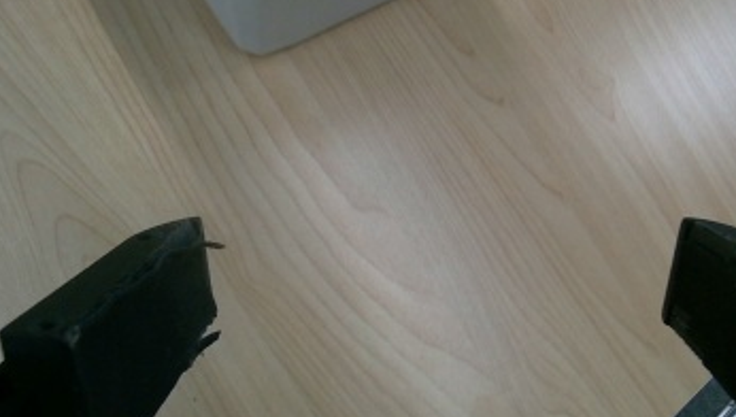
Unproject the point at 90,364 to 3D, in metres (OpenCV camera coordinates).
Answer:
(-0.035, 0.020, 0.061)

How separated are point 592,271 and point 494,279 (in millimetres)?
63

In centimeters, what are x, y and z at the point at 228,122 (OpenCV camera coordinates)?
(-6.9, -4.3, 23.4)

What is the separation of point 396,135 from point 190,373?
154 millimetres

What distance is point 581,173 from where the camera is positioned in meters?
0.270

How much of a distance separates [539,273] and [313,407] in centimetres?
14.0

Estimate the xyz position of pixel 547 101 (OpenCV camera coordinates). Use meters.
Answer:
(0.109, -0.065, 0.271)

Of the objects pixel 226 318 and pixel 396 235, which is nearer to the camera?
pixel 226 318

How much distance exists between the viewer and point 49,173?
0.711ft

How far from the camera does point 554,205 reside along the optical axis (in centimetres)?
26.3

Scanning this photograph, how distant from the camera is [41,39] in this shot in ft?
0.732

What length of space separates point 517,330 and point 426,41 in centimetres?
17.0

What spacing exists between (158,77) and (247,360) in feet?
0.469

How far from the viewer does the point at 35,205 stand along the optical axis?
21.4cm

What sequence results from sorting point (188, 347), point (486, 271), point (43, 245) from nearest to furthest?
point (188, 347)
point (43, 245)
point (486, 271)

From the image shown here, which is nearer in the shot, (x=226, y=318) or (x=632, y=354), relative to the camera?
(x=226, y=318)

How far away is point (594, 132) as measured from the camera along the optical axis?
27.5cm

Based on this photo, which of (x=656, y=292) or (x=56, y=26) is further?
(x=656, y=292)

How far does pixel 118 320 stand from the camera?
0.066 meters

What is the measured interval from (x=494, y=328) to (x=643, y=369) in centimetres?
10.0

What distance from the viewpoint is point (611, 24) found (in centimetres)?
28.8

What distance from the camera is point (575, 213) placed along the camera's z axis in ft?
0.872

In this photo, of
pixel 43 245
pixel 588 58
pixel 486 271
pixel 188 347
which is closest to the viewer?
pixel 188 347
